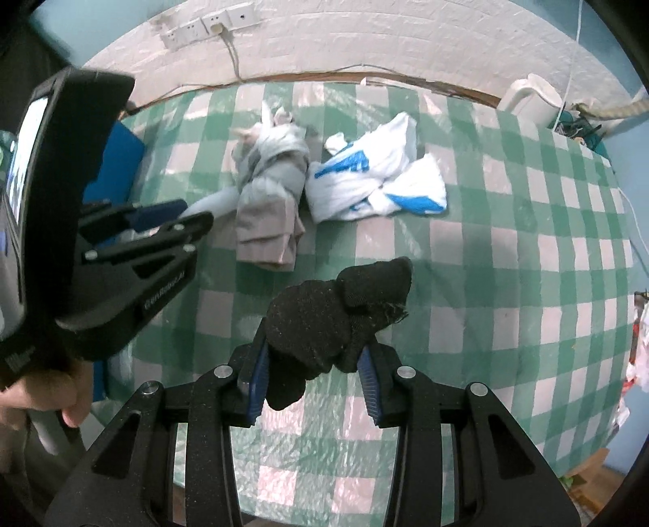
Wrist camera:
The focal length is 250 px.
Query: Is the distance from the camera to the grey bag located at (271,202) smaller than the distance from the camera to the black sock located at (336,312)?
Result: No
Query: How far away from the viewer does the white bag located at (377,187) sit? Reply in plain English.
Result: I'd estimate 15.6 cm.
Query: Given the point at (157,78) and the point at (402,381), return the one closer to the camera. Reply in plain English.
Result: Going with the point at (402,381).
Query: I'm wondering how far the black sock located at (336,312) is from the white bag located at (377,187). Reply in plain English.
Result: It's about 9.5 cm.
Query: Please tell me the depth of the point at (360,151) as seen from the camera. Reply in plain English.
Result: 14.3 cm or so.
